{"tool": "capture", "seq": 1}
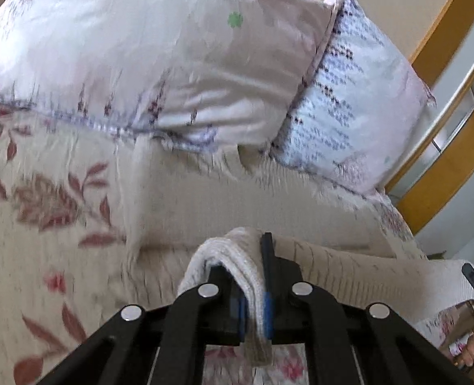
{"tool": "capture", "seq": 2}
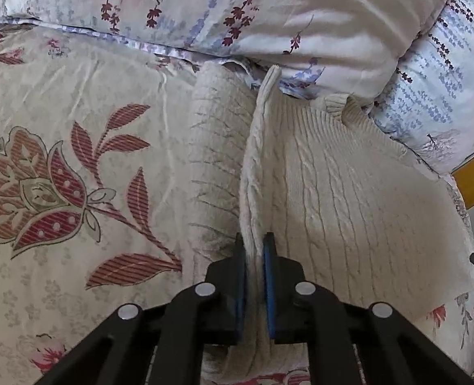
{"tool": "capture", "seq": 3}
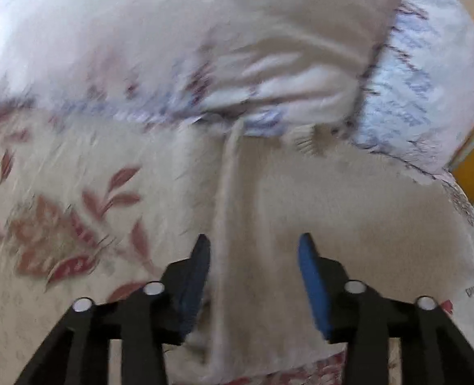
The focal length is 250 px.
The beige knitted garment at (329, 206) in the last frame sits twenty-five centimetres from the camera.
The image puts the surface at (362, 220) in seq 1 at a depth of fifty-one centimetres.
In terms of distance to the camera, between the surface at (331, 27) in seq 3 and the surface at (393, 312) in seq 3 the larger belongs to the surface at (331, 27) in seq 3.
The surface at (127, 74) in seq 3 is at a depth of nineteen centimetres.
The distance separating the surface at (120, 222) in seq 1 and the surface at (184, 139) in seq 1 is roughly eighteen centimetres.
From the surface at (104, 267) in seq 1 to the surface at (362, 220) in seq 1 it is fifty centimetres.
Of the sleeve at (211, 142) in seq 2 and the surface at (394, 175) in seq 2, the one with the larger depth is the surface at (394, 175) in seq 2.
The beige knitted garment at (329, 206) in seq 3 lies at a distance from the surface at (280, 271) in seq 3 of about eleven centimetres.
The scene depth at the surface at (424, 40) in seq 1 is forty-five centimetres.
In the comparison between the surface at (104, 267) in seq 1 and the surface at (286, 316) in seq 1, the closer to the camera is the surface at (286, 316) in seq 1.
